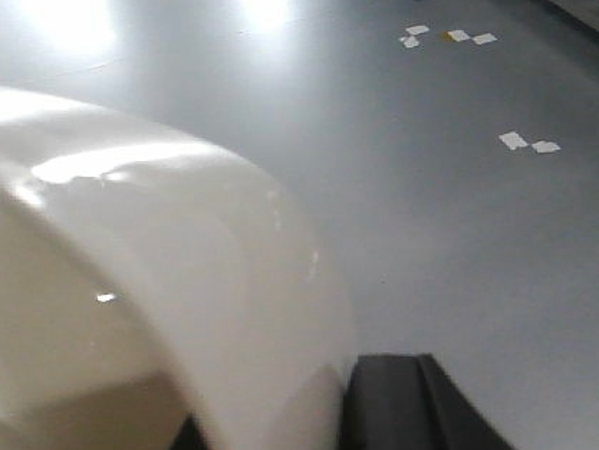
> What is the Euclidean distance between the surface at <410, 305> and the surface at <201, 235>?
About 130 cm.
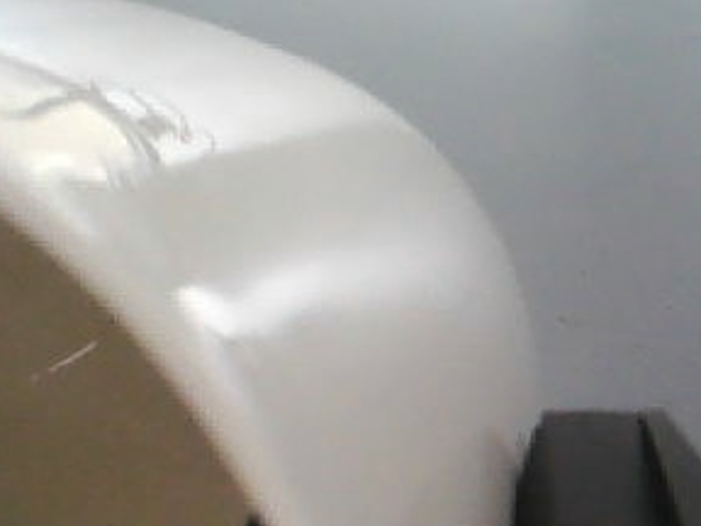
> What is the Euclidean distance between the bin seen at <64, 361> and the surface at <651, 349>?
About 126 cm.
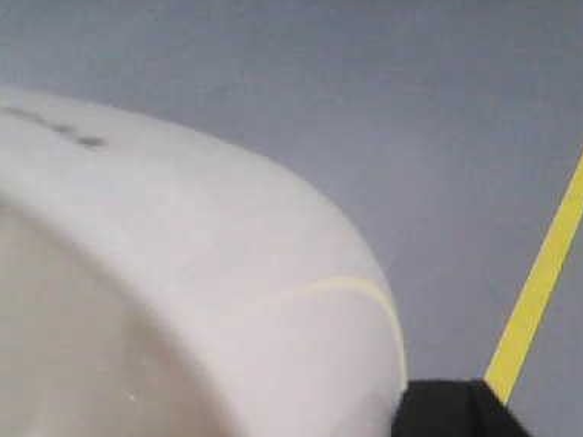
> What is the Euclidean distance between the surface at <438, 135> and the white bin seen at <105, 345>?
About 176 cm.
